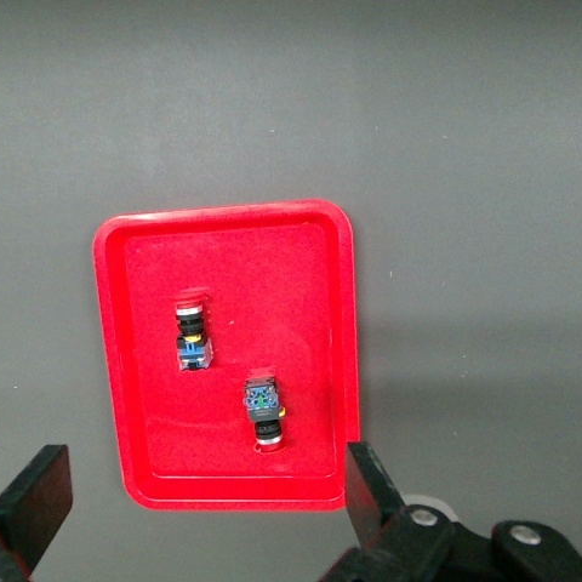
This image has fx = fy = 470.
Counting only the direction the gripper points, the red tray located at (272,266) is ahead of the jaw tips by 0.339 meters.
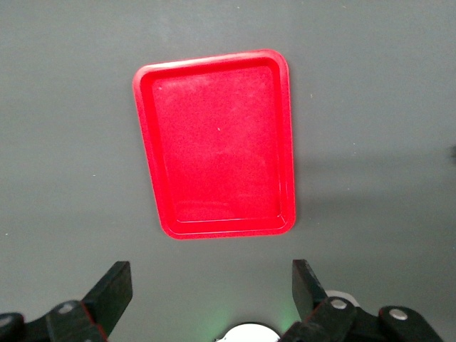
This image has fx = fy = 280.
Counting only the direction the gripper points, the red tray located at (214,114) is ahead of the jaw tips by 0.351 meters.
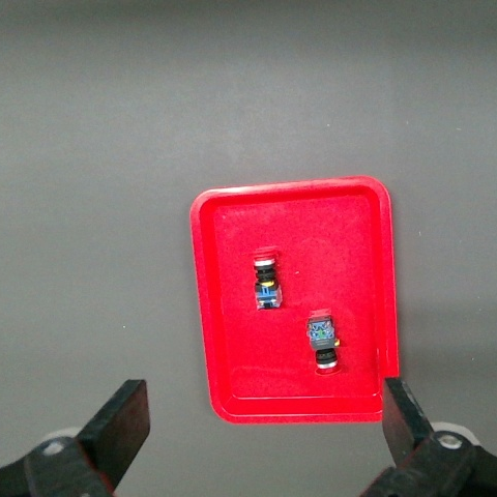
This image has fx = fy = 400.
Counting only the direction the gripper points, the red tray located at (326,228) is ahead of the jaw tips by 0.392 meters.
